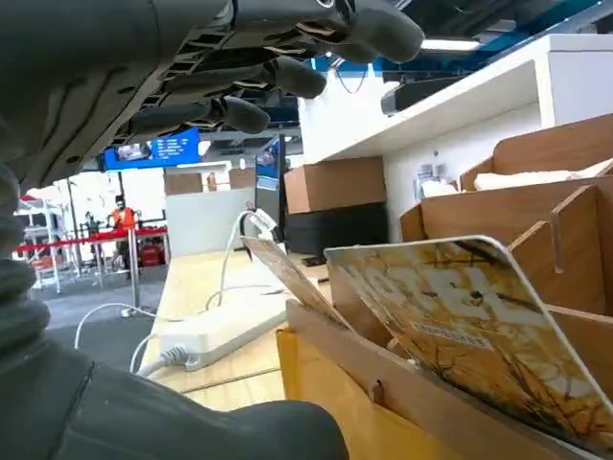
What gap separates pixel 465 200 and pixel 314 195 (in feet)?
2.488

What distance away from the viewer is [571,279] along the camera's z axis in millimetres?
134

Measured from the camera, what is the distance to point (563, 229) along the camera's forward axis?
0.437 ft

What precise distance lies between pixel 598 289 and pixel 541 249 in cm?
3.1

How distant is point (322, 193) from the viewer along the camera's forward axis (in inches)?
37.53

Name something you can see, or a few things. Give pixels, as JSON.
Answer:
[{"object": "white power strip", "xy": [215, 331]}]

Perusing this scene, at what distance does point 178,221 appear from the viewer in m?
1.408

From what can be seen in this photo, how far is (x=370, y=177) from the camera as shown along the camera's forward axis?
38.36 inches

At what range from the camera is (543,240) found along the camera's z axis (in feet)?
0.428

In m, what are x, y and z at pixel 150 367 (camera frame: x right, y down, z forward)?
(-0.114, 0.101, 0.305)

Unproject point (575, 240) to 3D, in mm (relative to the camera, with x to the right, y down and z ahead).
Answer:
(91, 3, 135)

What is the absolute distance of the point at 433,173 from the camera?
2.537ft

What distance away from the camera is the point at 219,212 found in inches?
56.35
